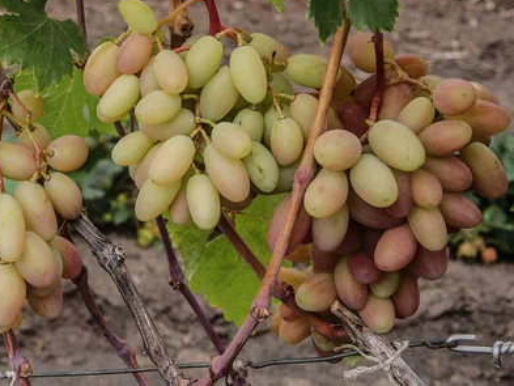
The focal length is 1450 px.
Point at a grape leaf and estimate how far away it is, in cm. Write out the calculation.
Location: (224, 259)
Edge pixels: (207, 300), (260, 195)
Span in pixels = √((260 - 207)² + (300 - 195)²) = 118 px
True span ≈ 7.1 cm
Distance = focal length × true span / span in pixels = 1450 × 7.1 / 118 = 87.2 cm
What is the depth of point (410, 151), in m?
0.68
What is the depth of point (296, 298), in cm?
74.8
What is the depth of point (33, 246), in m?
0.70
